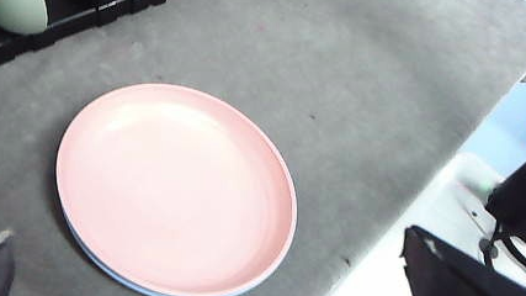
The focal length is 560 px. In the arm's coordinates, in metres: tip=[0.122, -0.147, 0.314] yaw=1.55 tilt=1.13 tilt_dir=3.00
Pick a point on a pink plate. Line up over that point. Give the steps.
Pink plate: at (176, 191)
Going straight down, the gripper lands: below the image
Offset right in the image ≈ 0.041 m
Offset up in the image ≈ 0.216 m
Image right, in the arm's axes = (cos(yaw), sin(yaw)) = (cos(1.55), sin(1.55)) = (0.021, 1.000)
Image up, in the arm's axes = (-sin(yaw), cos(yaw)) = (-1.000, 0.021)
Move = offset right * image right + offset up * image up = 0.041 * (0.021, 1.000) + 0.216 * (-1.000, 0.021) = (-0.215, 0.046) m
Goal = tip + move = (0.122, -0.147) + (-0.215, 0.046) = (-0.093, -0.101) m
Distance to move = sqrt((-0.215)^2 + 0.046^2) = 0.220 m
Already lined up (within 0.02 m)? 0.220 >= 0.02, so no
